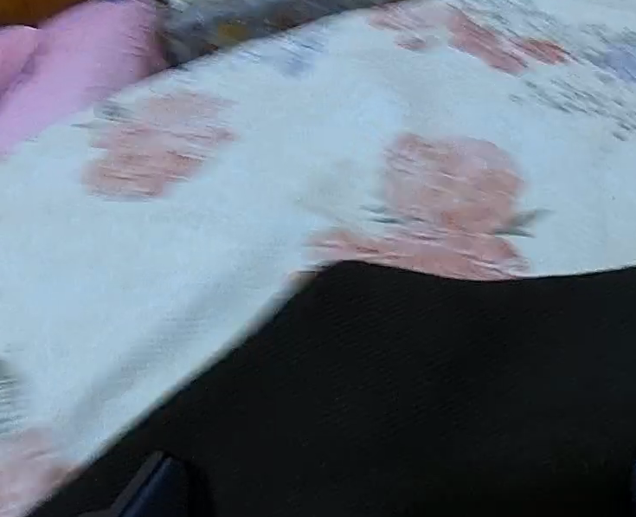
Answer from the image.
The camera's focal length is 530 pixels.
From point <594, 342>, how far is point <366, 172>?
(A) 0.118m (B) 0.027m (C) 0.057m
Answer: A
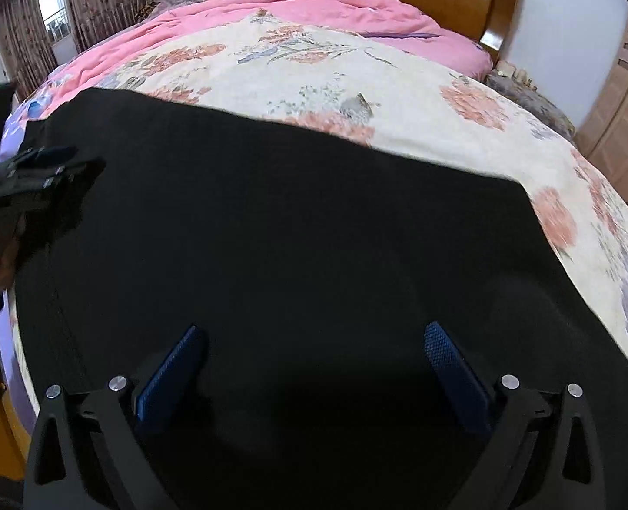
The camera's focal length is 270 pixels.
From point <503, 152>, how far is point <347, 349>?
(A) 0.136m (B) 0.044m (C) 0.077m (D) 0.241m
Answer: D
